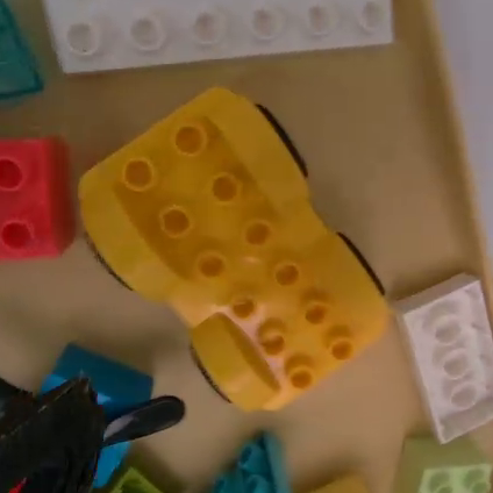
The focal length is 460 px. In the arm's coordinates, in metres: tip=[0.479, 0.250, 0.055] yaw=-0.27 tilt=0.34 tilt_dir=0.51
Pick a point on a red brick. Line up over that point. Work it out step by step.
Red brick: at (0, 201)
Where the gripper would land: (274, 317)
Offset right in the image ≈ -0.072 m
Offset up in the image ≈ 0.038 m
Image right, in the arm's axes = (cos(yaw), sin(yaw)) = (cos(-0.27), sin(-0.27)) = (0.964, -0.267)
Image up, in the arm's axes = (-sin(yaw), cos(yaw)) = (0.267, 0.964)
Move = offset right * image right + offset up * image up = -0.072 * (0.964, -0.267) + 0.038 * (0.267, 0.964) = (-0.059, 0.056) m
New position = tip + move = (0.479, 0.250) + (-0.059, 0.056) = (0.420, 0.306) m
Length of the move = sqrt((-0.059)^2 + 0.056^2) = 0.081 m
Already lined up (within 0.02 m)? 0.081 >= 0.02, so no
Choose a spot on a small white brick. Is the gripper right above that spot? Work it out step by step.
Small white brick: at (454, 357)
Where the gripper would land: (274, 317)
Offset right in the image ≈ 0.073 m
Offset up in the image ≈ -0.030 m
Image right, in the arm's axes = (cos(yaw), sin(yaw)) = (cos(-0.27), sin(-0.27)) = (0.964, -0.267)
Image up, in the arm's axes = (-sin(yaw), cos(yaw)) = (0.267, 0.964)
Move = offset right * image right + offset up * image up = 0.073 * (0.964, -0.267) + (-0.030) * (0.267, 0.964) = (0.062, -0.048) m
New position = tip + move = (0.479, 0.250) + (0.062, -0.048) = (0.541, 0.202) m
Length of the move = sqrt(0.062^2 + (-0.048)^2) = 0.078 m
Lined up (within 0.02 m)? 0.078 >= 0.02, so no
